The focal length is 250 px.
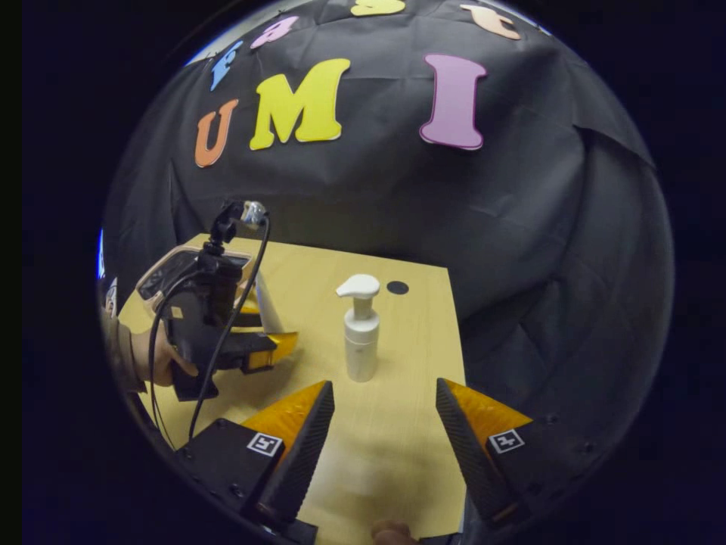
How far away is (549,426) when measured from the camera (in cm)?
5.6

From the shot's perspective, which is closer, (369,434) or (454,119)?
(369,434)

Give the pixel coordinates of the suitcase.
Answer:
(165, 268)

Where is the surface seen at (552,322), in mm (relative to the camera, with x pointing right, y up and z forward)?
(616, -187, 587)

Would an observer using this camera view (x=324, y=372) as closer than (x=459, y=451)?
No

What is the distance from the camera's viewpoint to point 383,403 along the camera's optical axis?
0.32 m

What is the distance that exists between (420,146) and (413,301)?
0.43 m

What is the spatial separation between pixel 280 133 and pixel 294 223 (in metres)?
0.33

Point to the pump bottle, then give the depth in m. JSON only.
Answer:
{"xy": [361, 333], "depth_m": 0.291}

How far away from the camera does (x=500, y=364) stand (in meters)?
0.80

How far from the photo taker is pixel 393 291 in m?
0.57

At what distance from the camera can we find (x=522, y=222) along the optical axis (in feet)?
1.82

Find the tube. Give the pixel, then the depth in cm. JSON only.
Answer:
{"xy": [267, 303], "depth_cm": 33.9}

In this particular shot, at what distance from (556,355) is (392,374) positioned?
60.0cm

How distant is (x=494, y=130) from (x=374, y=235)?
48.0cm

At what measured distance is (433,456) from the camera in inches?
9.10

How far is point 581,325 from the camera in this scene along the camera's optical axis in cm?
46.3

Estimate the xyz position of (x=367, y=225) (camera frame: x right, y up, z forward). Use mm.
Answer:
(10, 151, 671)

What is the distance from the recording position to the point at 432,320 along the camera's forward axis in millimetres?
487

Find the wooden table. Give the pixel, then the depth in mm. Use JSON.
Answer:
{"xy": [400, 454], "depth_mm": 239}
